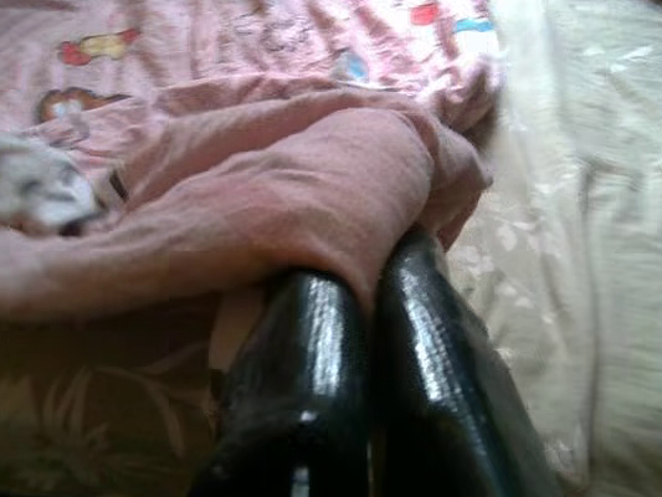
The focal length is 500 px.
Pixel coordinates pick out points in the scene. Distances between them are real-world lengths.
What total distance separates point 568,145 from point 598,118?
9.4cm

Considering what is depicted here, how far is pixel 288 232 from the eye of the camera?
0.07 metres

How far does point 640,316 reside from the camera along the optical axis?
0.47m

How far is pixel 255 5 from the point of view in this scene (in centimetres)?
78.3

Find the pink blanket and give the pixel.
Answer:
(240, 183)

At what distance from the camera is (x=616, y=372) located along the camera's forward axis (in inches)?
16.93

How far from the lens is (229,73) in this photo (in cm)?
63.5

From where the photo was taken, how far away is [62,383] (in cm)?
40.5

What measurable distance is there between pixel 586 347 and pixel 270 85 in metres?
0.41

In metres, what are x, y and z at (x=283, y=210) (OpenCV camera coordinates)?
(-0.007, -0.005, 0.069)

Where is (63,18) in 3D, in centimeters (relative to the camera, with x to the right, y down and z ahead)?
(-39.4, -34.0, 70.9)

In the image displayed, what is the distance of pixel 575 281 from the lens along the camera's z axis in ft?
1.59

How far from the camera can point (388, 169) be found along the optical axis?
3.25 inches

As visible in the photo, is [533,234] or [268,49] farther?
[268,49]

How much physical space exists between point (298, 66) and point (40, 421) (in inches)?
20.09

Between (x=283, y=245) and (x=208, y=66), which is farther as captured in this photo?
(x=208, y=66)

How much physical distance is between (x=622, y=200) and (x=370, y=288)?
23.91 inches

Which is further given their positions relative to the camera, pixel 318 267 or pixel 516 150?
pixel 516 150
